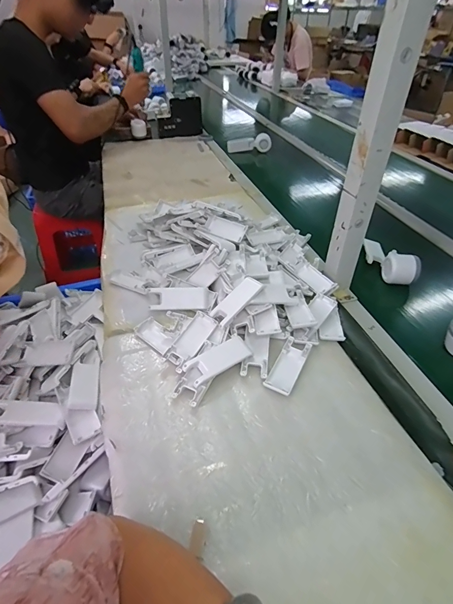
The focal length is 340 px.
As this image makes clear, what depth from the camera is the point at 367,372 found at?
19.96 inches

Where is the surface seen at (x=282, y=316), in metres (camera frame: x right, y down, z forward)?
(0.094, 0.024, 0.571)

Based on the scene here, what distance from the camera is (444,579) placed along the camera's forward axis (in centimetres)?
31.5

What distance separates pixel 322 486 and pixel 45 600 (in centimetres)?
28.1

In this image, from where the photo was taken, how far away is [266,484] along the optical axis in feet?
1.244

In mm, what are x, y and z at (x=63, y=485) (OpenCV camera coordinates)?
(-211, 239, 441)

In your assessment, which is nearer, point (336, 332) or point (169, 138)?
point (336, 332)

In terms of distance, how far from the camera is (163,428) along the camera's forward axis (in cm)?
43.3

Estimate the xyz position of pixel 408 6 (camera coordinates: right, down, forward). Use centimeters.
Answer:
(20.9, -34.1, 39.2)

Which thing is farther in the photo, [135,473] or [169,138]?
[169,138]

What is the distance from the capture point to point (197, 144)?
134.5 cm

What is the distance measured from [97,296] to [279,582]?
52.7 centimetres

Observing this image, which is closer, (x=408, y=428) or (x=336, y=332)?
(x=408, y=428)

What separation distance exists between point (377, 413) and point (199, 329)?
276mm

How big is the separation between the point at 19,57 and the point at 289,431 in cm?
158.4

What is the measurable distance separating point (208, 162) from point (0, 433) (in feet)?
3.437

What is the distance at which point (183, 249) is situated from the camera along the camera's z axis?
2.293 ft

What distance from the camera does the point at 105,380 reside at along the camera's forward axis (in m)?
0.487

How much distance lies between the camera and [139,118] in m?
1.379

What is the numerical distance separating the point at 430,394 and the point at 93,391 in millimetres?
474

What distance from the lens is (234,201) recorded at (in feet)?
3.037

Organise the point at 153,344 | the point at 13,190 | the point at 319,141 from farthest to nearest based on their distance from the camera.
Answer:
the point at 319,141 → the point at 13,190 → the point at 153,344

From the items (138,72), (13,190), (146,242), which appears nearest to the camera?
(146,242)
